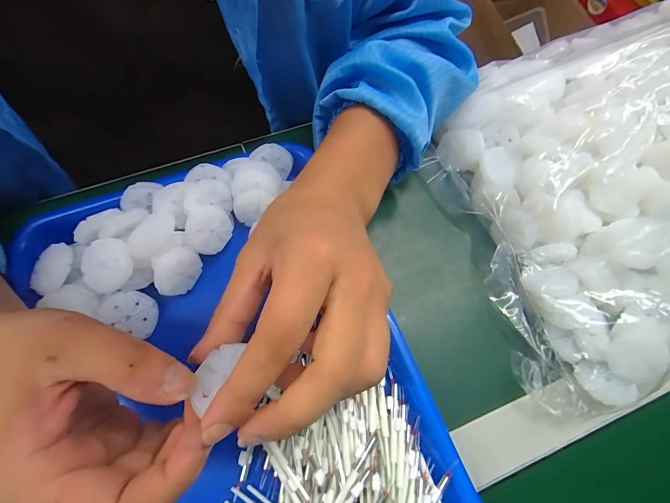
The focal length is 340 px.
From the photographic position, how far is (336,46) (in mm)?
283

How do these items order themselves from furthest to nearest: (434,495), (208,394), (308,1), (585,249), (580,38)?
(580,38)
(585,249)
(308,1)
(434,495)
(208,394)

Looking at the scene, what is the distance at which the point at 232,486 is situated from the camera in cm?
22.7

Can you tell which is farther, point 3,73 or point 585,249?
point 585,249

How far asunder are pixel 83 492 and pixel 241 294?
3.95 inches

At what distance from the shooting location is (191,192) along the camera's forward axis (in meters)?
0.260

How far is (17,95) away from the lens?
0.758ft

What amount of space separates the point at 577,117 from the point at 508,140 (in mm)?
51

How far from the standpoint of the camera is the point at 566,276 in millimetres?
265

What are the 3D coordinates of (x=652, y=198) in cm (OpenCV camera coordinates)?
(25.6, -4.3, 27.5)

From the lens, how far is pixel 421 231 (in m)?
0.310

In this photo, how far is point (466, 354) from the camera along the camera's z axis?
0.869ft

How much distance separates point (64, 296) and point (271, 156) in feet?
0.607

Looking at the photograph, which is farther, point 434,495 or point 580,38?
point 580,38

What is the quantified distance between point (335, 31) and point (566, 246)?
0.818ft

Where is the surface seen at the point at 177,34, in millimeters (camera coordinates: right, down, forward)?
(-111, -153, 241)

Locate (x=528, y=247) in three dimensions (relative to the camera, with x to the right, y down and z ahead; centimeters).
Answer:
(15.6, -0.3, 27.6)

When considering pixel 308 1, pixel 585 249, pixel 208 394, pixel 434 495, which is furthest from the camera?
pixel 585 249

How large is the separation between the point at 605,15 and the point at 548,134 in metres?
0.692

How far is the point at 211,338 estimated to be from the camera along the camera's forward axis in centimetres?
18.0

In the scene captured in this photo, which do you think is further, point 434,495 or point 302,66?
point 302,66

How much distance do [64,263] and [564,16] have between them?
998 millimetres

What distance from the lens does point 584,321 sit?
9.58 inches
